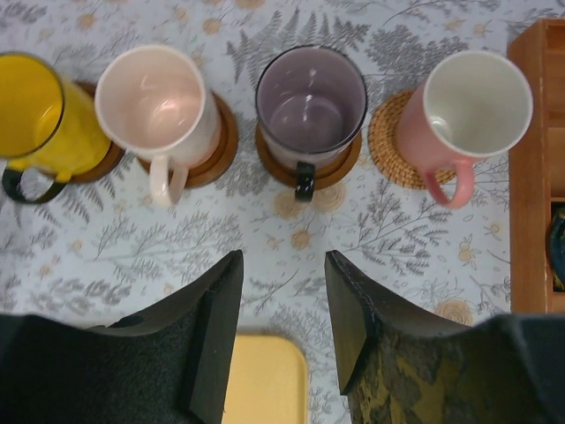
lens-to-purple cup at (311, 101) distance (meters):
0.350
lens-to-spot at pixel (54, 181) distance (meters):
0.331
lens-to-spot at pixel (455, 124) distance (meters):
0.336
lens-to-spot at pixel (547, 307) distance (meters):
0.304
